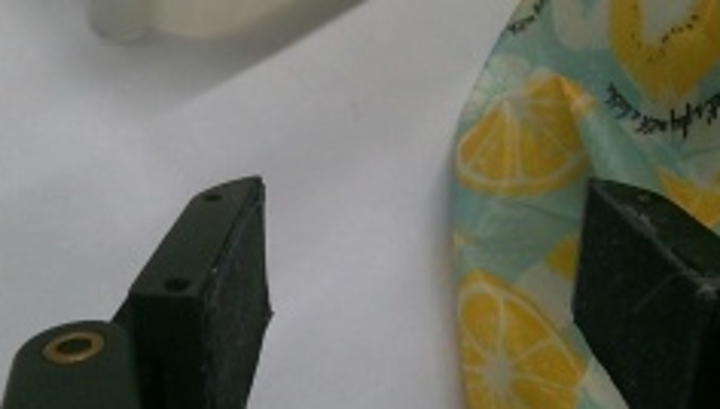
**Question:** Looking at this photo, what's the depth of pixel <471, 331>?
**Answer:** 17.1 cm

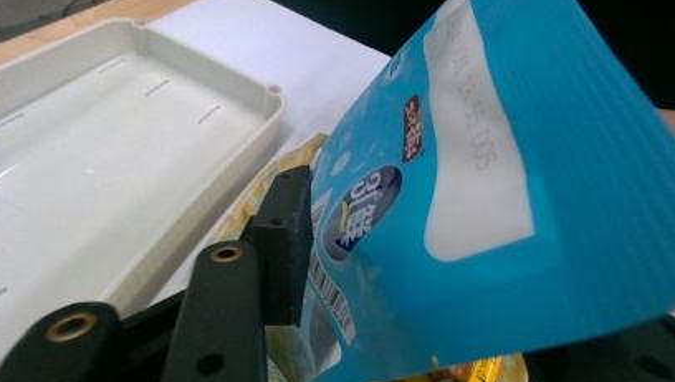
**Question:** Looking at this photo, what's the depth of pixel <50, 285>?
**Answer:** 23.9 cm

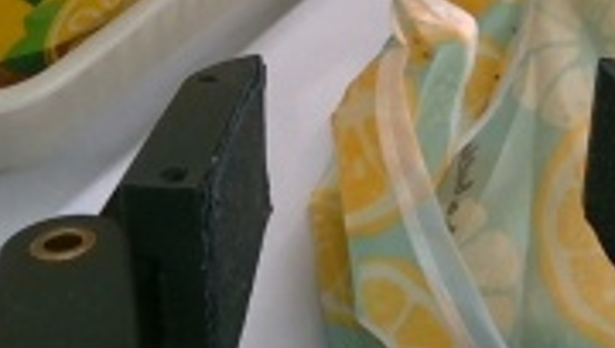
**Question:** Looking at this photo, what's the depth of pixel <254, 25>?
**Answer:** 21.8 cm

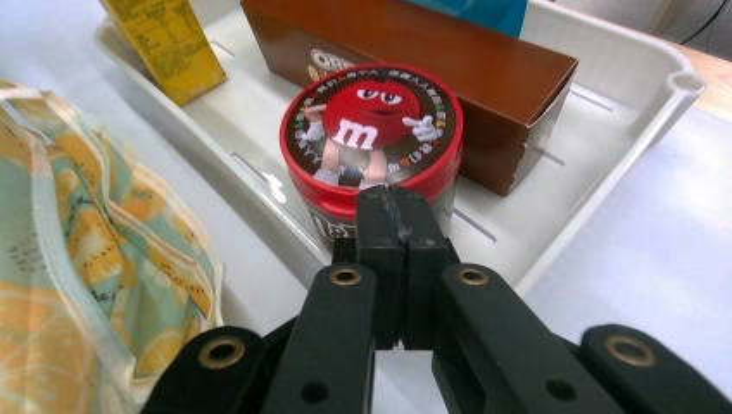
**Question:** Looking at this photo, what's the depth of pixel <330, 149>?
**Answer:** 12.7 cm

